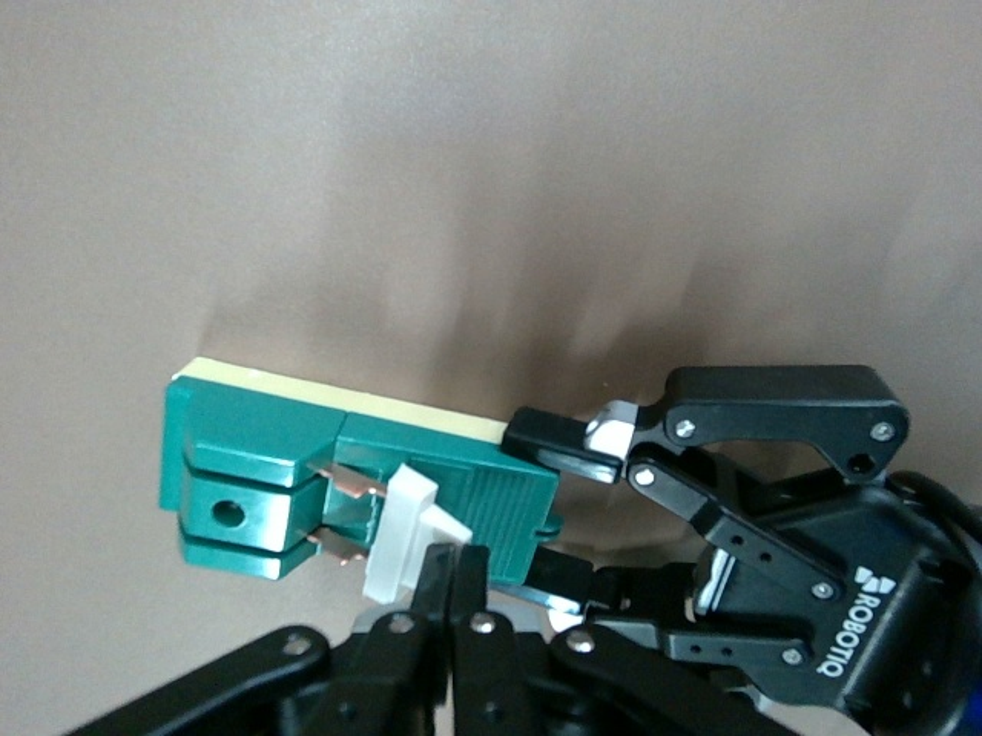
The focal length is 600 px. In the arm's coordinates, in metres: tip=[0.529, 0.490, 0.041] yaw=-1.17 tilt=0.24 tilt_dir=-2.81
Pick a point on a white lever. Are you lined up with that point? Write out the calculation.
White lever: pixel (407, 531)
Spot straight below the gripper: (464, 490)
Gap right in the picture: about -0.013 m
Gap up in the picture: about 0.016 m (measured in the arm's xy plane; from this camera angle, the point appears below the landing spot)
Picture right, in the arm's axes = (cos(yaw), sin(yaw)) = (cos(-1.17), sin(-1.17)) = (0.390, -0.921)
Picture up, in the arm's axes = (-sin(yaw), cos(yaw)) = (0.921, 0.390)
Move = gap right * picture right + gap up * picture up = -0.013 * (0.390, -0.921) + 0.016 * (0.921, 0.390) = (0.010, 0.018) m
Goal = tip + move = (0.529, 0.490) + (0.010, 0.018) = (0.539, 0.508) m
Distance to move = sqrt(0.010^2 + 0.018^2) = 0.021 m
Lined up (within 0.02 m)? 0.021 >= 0.02, so no
